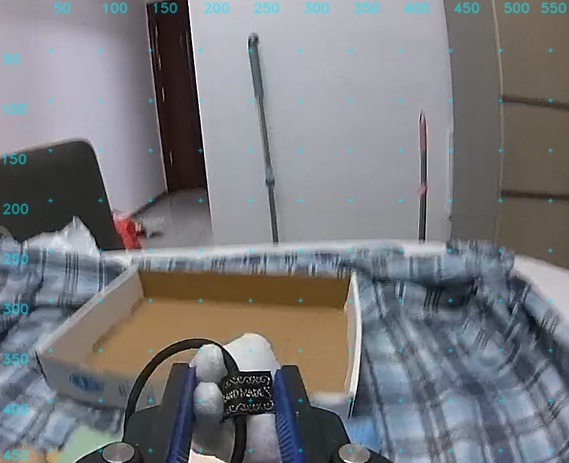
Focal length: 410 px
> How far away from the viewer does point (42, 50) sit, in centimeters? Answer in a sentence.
That's 216 centimeters.
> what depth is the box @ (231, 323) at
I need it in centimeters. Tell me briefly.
Depth: 39 centimeters.
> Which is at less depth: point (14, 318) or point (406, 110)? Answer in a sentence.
It looks like point (14, 318) is nearer.
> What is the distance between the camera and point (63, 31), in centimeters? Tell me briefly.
About 239 centimeters.
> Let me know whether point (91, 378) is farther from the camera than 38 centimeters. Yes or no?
No.
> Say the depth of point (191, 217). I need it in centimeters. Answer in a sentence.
I'd say 351 centimeters.
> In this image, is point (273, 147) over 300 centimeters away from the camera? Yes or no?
No.
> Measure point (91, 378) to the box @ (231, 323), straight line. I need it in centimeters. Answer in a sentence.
I get 16 centimeters.
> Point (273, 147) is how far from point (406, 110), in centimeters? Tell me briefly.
About 52 centimeters apart.
